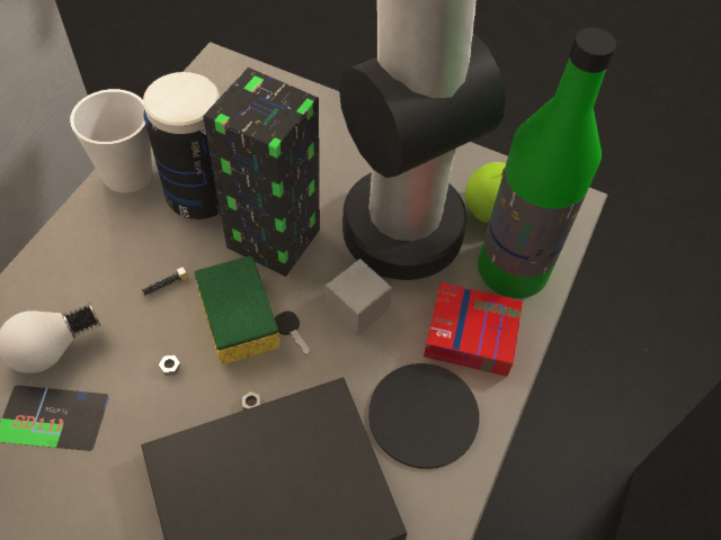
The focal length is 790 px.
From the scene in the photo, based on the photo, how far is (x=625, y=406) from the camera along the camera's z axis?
56.35 inches

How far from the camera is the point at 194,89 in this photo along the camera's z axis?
0.744 metres

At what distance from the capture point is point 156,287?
784 millimetres

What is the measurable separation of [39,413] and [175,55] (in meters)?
1.338

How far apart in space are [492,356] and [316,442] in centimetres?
18.2

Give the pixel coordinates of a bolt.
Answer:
[166,281]

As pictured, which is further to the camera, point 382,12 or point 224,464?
point 224,464

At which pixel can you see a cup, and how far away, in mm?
[112, 124], 845 mm

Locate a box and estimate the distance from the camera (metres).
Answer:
[266, 168], 0.673 metres

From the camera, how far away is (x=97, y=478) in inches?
27.05

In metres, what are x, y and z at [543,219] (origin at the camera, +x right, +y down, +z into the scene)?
(0.161, -0.044, 0.691)

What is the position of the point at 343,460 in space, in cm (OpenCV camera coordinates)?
(-1.5, 16.4, 68.0)

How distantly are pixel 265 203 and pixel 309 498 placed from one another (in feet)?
0.856

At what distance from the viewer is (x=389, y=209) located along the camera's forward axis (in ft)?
2.500

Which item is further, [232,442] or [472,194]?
[472,194]

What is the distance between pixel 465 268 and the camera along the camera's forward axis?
821 millimetres

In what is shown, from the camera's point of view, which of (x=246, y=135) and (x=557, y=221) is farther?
(x=557, y=221)

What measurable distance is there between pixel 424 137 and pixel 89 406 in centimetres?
38.3

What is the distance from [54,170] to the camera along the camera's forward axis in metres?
1.236

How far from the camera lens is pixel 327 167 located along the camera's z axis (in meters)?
0.888
